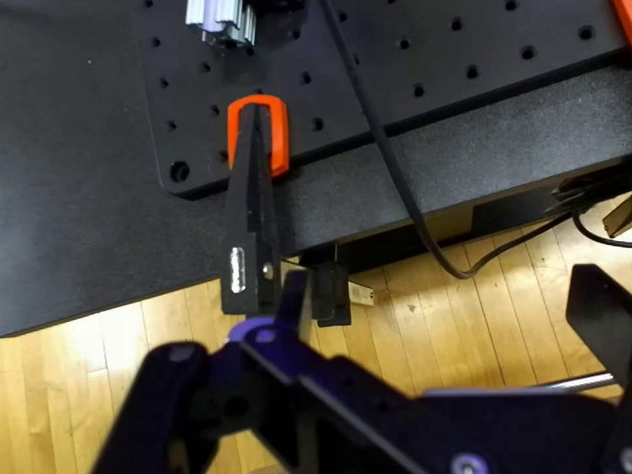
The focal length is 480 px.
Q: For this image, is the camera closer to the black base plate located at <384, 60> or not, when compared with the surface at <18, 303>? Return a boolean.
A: true
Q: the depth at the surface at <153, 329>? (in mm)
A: 1144 mm
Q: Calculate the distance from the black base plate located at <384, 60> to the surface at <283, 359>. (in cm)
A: 16 cm
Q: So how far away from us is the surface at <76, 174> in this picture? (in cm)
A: 29 cm
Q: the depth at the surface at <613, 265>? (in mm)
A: 889 mm
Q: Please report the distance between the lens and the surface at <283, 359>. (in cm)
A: 11 cm
